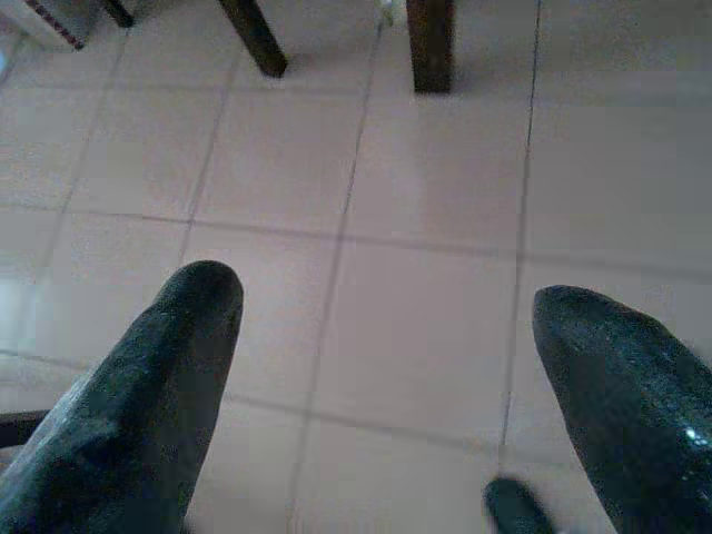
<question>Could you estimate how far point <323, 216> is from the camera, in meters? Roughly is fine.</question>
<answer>around 0.79 meters</answer>
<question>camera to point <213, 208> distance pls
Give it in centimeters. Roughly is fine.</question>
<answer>around 84 centimeters</answer>
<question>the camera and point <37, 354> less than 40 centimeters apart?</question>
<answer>no</answer>
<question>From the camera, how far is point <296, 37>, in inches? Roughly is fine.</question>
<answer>around 35 inches</answer>
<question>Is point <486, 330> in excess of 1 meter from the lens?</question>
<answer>no</answer>
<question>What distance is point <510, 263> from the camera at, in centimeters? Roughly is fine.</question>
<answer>around 70 centimeters</answer>
